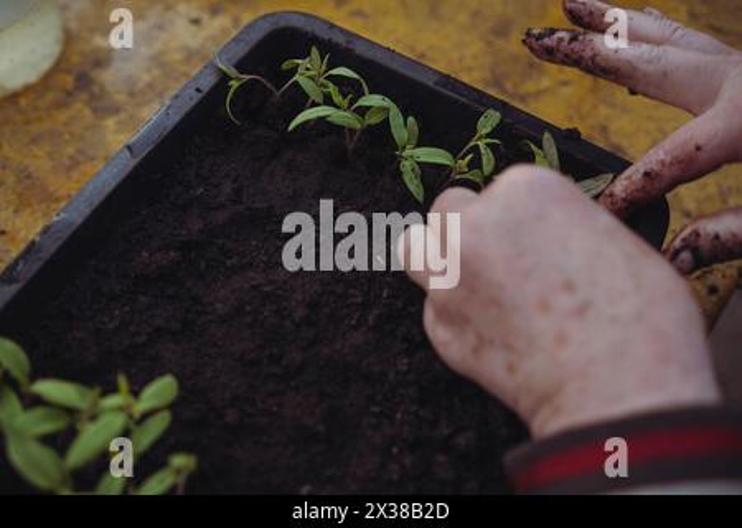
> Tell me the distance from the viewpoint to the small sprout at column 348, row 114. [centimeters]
The z-distance from the camera to the small sprout at column 348, row 114 is 42.9 centimeters.
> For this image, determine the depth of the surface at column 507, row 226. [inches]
Looking through the camera, the surface at column 507, row 226 is about 14.4 inches away.
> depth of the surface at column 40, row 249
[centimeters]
In this image, the depth of the surface at column 40, row 249 is roughly 40.0 centimeters.
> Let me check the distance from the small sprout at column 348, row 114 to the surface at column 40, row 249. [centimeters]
distance from the small sprout at column 348, row 114 to the surface at column 40, row 249 is roughly 11.8 centimeters
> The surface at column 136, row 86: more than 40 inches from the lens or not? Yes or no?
no
